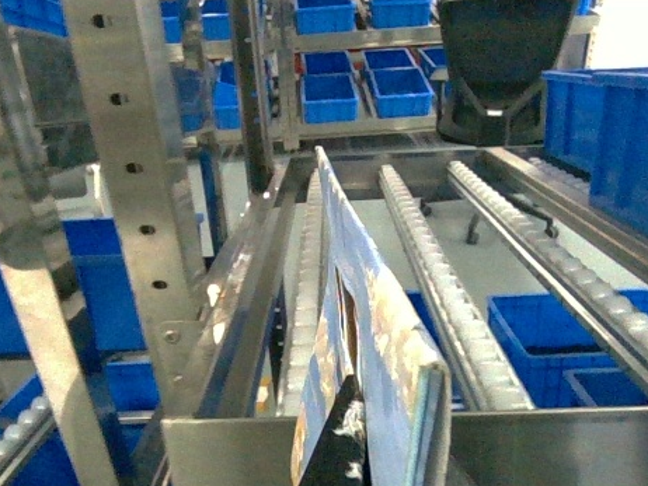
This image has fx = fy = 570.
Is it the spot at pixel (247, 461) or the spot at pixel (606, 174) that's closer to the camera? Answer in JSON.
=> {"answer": "spot at pixel (247, 461)"}
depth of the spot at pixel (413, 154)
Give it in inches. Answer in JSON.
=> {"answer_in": 48.8}
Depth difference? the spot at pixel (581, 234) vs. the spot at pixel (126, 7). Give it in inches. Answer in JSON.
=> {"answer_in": 16.1}
